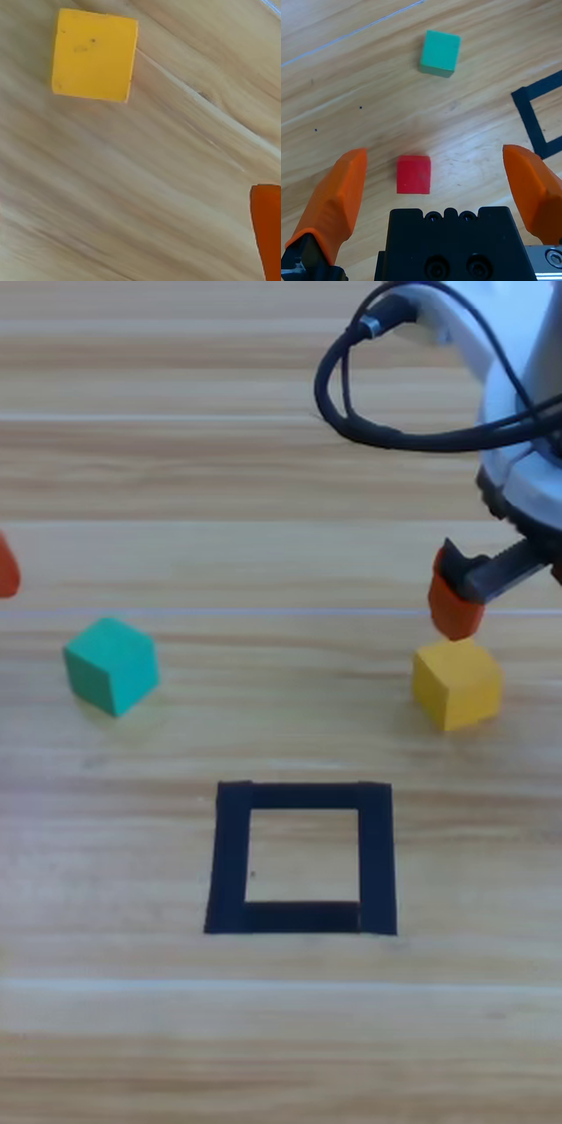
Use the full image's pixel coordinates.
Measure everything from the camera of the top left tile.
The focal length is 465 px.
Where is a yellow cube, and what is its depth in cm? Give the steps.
Position in the image: (94, 54)
Endpoints: (87, 99), (99, 13)
Size in pixels = sqrt((99 - 87)^2 + (99 - 13)^2) = 87 px
Physical size ≈ 4.0 cm
Distance = focal length * physical size / size in pixels = 465 * 4.0 / 87 = 21.4 cm
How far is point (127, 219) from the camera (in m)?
0.290
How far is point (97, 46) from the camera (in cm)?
22.1
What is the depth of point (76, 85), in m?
0.224
